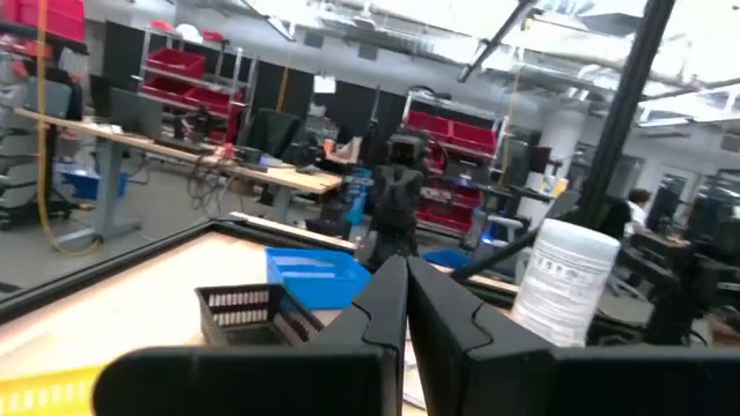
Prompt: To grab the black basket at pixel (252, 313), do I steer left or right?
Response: Left.

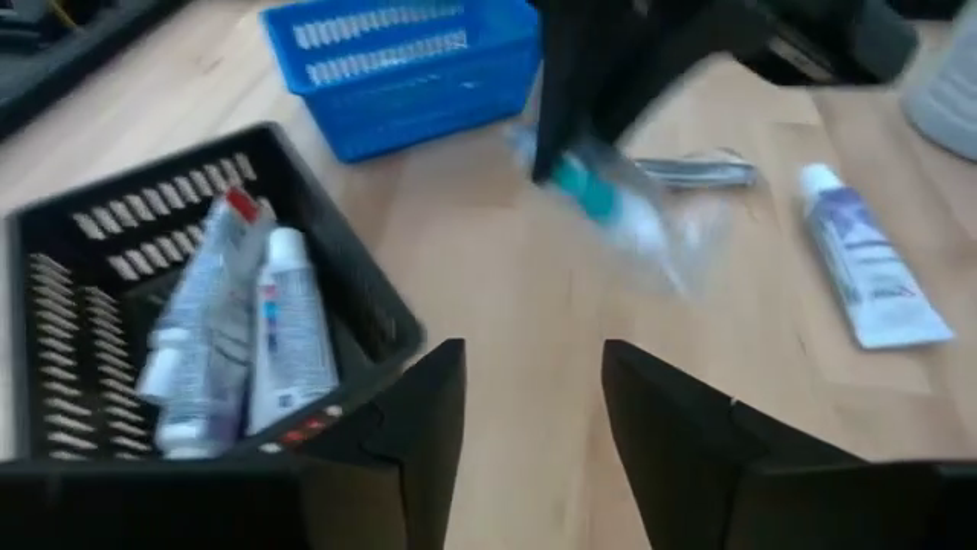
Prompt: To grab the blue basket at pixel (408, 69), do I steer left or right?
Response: Left.

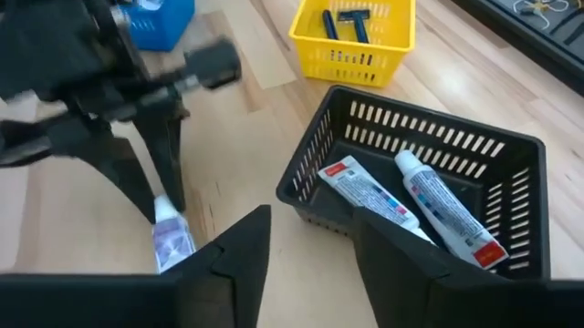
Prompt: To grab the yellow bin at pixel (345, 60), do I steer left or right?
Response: Right.

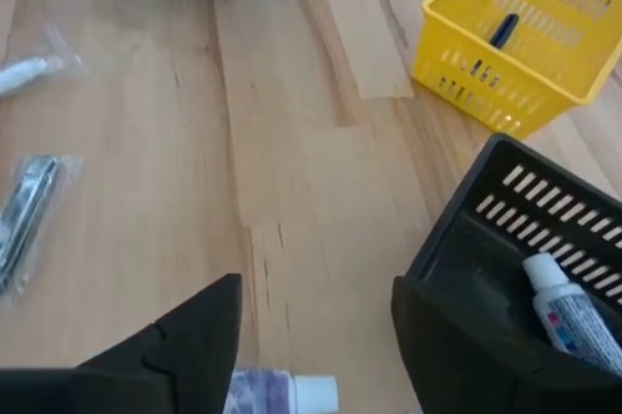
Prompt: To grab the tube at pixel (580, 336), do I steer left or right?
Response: Right.

